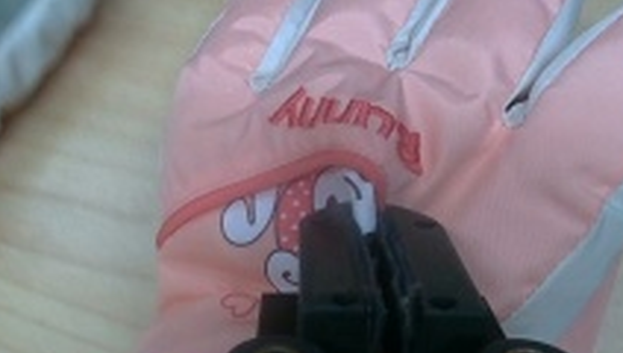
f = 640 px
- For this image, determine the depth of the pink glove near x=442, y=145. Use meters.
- Approximately 0.109 m.
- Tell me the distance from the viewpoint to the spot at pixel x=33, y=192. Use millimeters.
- I'd say 166 mm.
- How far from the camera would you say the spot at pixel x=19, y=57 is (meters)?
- Roughly 0.163 m from the viewpoint.
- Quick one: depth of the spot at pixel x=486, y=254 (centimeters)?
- Estimated at 10.2 cm.
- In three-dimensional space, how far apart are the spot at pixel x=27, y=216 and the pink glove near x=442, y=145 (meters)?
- I get 0.110 m.
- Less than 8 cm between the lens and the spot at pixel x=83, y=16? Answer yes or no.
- No.
